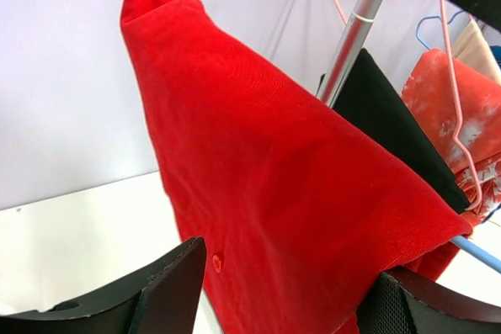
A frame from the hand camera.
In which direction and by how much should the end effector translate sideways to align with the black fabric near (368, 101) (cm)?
Maybe 12 cm right.
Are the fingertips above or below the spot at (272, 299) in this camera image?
The fingertips appear above the spot at (272, 299) in the camera image.
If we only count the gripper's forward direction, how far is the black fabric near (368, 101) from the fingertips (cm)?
29 cm along the approach axis.
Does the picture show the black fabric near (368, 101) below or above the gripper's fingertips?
The black fabric near (368, 101) appears above the gripper's fingertips in the picture.
